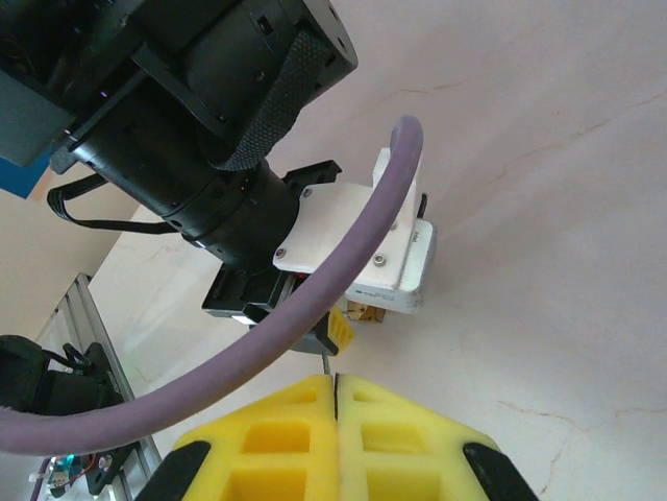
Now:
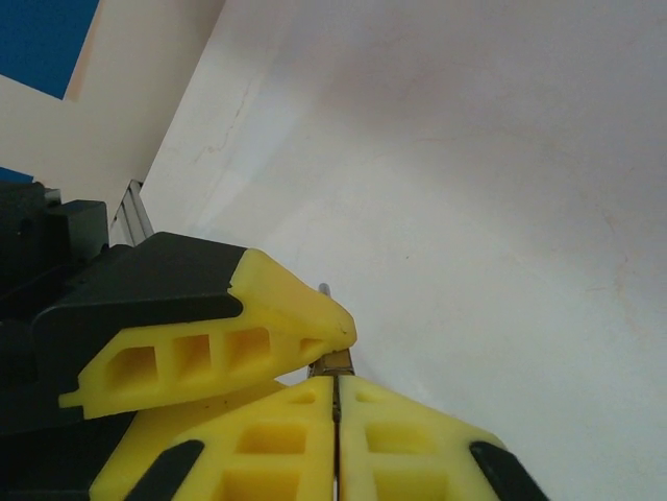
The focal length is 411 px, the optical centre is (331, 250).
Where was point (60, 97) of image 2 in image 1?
[24, 197]
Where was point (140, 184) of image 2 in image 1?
[88, 277]
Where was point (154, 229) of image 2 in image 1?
[104, 322]
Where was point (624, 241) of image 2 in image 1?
[458, 319]
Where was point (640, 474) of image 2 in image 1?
hidden
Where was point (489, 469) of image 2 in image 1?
on the gripper
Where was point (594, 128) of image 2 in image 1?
[441, 250]
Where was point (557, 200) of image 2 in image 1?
[422, 294]
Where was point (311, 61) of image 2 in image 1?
hidden
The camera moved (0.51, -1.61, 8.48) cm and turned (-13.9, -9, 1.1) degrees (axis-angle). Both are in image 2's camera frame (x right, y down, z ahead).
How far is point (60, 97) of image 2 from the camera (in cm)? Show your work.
Match in image 1: (24, 197)
Lens distortion: small
Corrected for the turn = (24, 197) rotated by (13.9, 9, -1.1) degrees = (99, 106)
Shift in x = 99 − 60 = 39 px
Pixels from centre = 99 − 331 = -232 px
Depth = (focal length × move right − pixels from centre × move ahead) / shift = (411 × 0.51 − (-232) × 8.48) / 39 = (209.61 − (-1967.36)) / 39 = 2176.97 / 39 = 55.8 cm
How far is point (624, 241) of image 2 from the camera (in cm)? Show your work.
Match in image 1: (458, 319)
Lens distortion: small
Corrected for the turn = (458, 319) rotated by (13.9, 9, -1.1) degrees = (532, 216)
Shift in x = 532 − 624 = -92 px
Pixels from centre = 532 − 331 = 201 px
Depth = (focal length × move right − pixels from centre × move ahead) / shift = (411 × 0.51 − 201 × 8.48) / (-92) = (209.61 − 1704.48) / (-92) = -1494.87 / (-92) = 16.2 cm
